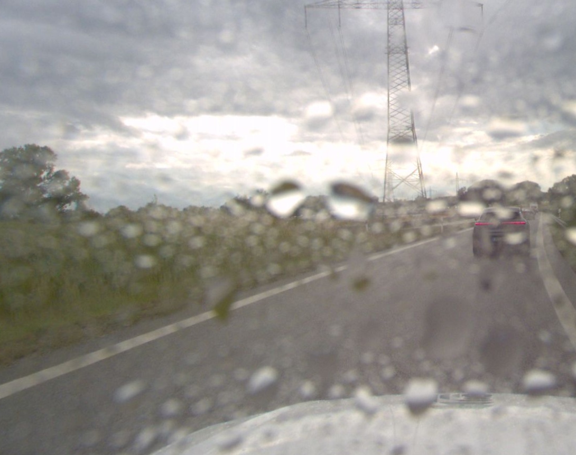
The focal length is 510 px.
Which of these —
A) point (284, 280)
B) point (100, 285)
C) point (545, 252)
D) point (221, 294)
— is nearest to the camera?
point (221, 294)

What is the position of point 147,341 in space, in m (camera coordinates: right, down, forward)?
(-1.47, 1.28, 6.74)

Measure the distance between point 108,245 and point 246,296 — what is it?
7246mm

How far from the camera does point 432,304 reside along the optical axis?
7812 millimetres

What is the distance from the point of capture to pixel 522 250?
13.5 m

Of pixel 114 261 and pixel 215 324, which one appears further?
pixel 114 261

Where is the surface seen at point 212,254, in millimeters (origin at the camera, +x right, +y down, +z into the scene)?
(-2089, 819, 17481)

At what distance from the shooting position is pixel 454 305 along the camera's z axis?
7486 mm

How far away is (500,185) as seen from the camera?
45.3 feet

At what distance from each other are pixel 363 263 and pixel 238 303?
6133mm

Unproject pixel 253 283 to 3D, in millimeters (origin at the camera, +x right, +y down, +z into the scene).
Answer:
(-561, 1138, 11445)

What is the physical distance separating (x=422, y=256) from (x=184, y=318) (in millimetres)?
9556

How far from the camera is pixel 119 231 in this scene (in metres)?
17.5

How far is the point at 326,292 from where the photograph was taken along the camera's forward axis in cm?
959

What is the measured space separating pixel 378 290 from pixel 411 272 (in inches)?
108

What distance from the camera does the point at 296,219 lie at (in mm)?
25697

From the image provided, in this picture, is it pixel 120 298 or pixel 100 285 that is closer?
pixel 120 298

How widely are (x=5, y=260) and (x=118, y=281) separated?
212 cm

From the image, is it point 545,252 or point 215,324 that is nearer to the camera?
point 215,324

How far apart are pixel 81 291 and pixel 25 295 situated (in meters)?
1.21

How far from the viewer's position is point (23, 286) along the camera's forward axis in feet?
37.4

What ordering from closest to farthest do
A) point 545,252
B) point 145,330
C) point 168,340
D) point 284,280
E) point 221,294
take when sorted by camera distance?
point 168,340 < point 145,330 < point 221,294 < point 284,280 < point 545,252

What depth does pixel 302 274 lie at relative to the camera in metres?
12.8
